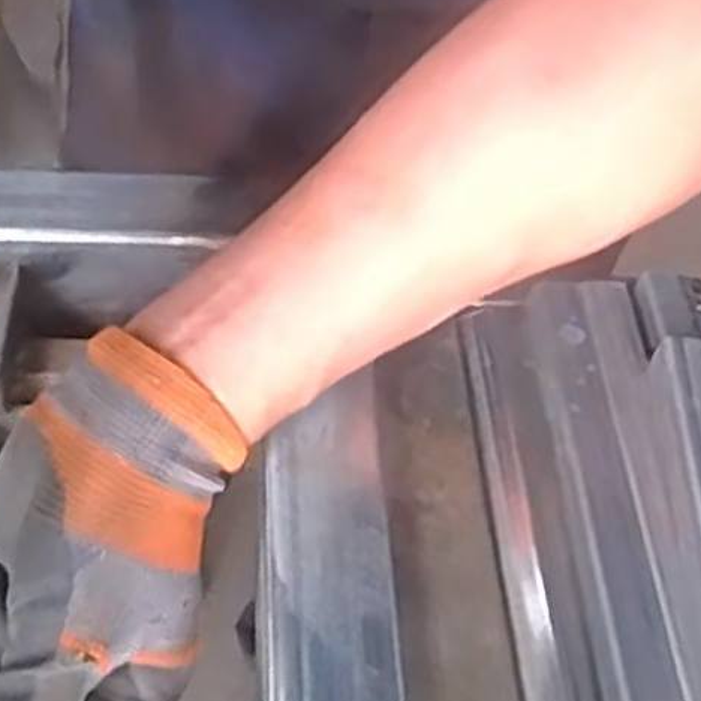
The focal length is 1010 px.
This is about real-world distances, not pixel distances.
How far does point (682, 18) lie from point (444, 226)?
0.092 m

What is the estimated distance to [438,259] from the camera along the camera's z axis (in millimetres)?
324

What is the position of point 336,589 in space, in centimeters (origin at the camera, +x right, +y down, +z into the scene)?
(-0.5, 7.5, 31.3)

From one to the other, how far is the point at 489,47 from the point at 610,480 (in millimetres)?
162

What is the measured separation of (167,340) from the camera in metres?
0.319

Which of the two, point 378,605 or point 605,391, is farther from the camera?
point 605,391

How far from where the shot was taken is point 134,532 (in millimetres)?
292

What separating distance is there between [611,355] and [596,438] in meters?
0.041

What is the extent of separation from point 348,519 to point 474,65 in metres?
0.151

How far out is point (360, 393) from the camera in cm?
36.1

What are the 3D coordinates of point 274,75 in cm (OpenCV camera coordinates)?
(-4.0, -13.7, 51.2)

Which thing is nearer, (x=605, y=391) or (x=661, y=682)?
(x=661, y=682)

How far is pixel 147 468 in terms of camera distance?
0.983 ft

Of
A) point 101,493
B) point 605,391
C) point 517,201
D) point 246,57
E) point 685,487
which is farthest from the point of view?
point 246,57

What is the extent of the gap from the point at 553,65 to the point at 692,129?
4.6 cm

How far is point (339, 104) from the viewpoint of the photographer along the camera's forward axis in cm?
51.4

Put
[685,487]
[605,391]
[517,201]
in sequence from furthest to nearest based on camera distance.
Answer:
[605,391]
[685,487]
[517,201]

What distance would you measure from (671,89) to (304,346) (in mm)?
133

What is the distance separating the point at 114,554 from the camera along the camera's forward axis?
0.948 ft

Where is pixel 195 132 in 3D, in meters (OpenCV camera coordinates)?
(-0.088, -0.122, 0.566)

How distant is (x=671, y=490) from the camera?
37.3 centimetres

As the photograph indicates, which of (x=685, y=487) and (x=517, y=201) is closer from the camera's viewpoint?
(x=517, y=201)

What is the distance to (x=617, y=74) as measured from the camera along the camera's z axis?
321mm
